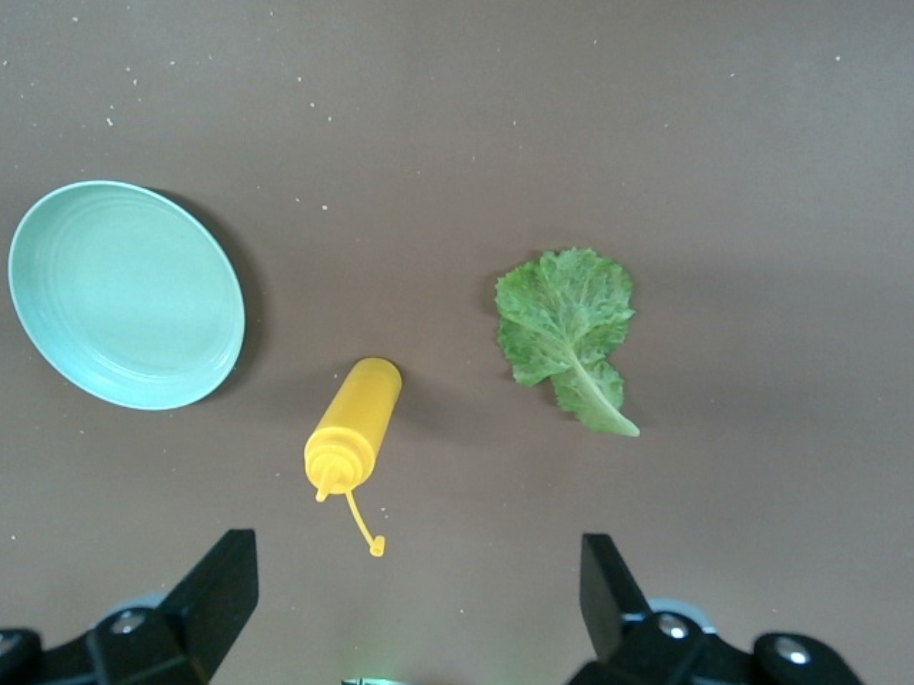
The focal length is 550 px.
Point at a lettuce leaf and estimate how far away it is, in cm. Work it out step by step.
Location: (566, 313)
Edges: (562, 252), (569, 410)
Size in the image = sqrt((569 - 562)**2 + (410 - 252)**2) = 158 px
Actual size ~ 13.6 cm
Depth = focal length * actual size / size in the image = 550 * 13.6 / 158 = 47.3 cm
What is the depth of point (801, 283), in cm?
44.8
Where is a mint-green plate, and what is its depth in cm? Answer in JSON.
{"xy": [129, 300], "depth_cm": 48.0}
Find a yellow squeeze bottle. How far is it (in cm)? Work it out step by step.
Location: (344, 443)
Edges: (304, 449), (375, 456)
Size in the image = sqrt((375 - 304)**2 + (456 - 449)**2) = 71 px
Actual size ~ 4.8 cm
Depth = focal length * actual size / size in the image = 550 * 4.8 / 71 = 37.2 cm
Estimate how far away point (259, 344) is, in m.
0.49
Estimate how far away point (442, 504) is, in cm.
54.3
